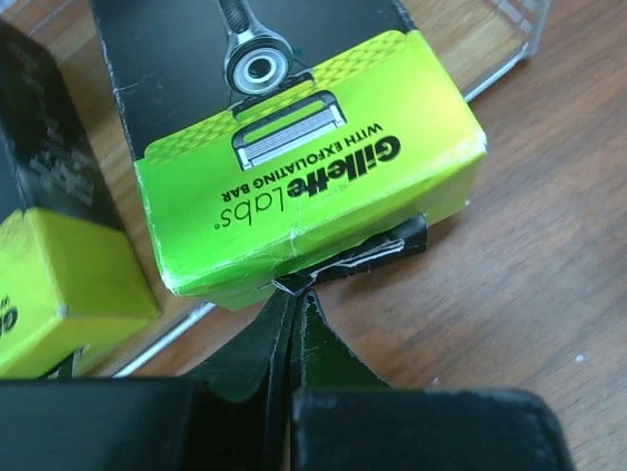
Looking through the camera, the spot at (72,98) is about 9.5 in away.
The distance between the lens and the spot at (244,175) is 4.9 in.
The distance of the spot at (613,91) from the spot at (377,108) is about 4.5 in.
